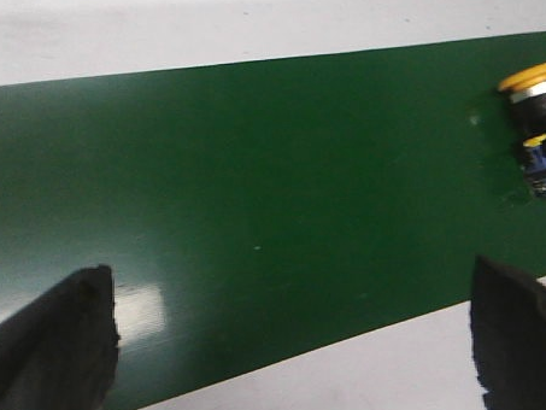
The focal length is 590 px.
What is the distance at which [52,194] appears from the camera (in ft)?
0.870

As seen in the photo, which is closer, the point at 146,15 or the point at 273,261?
the point at 273,261

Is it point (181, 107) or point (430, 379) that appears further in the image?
point (430, 379)

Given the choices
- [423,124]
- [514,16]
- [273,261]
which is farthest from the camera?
[514,16]

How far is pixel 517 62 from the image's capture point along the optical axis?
13.50 inches

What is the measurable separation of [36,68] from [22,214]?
12.0cm

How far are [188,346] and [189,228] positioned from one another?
5.3cm

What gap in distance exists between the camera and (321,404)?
345 mm

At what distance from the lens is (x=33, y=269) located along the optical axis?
0.257m

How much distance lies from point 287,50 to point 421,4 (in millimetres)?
118

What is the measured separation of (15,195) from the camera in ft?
0.854

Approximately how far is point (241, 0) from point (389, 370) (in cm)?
25.7

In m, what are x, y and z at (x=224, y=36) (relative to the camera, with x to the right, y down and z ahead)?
(-0.032, -0.111, 0.386)

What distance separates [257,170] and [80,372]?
0.672 feet

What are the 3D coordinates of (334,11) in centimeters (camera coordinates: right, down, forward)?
(4.4, -13.9, 41.7)

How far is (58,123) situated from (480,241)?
22.8 cm

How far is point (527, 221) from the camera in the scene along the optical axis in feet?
1.118

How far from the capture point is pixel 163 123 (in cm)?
28.7

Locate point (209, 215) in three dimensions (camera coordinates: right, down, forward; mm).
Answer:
(-31, 5, 286)

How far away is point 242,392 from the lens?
0.333 metres

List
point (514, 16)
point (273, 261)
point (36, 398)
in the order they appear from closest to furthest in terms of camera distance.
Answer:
point (36, 398)
point (273, 261)
point (514, 16)

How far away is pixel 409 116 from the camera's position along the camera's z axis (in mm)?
332

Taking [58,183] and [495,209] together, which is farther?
[495,209]
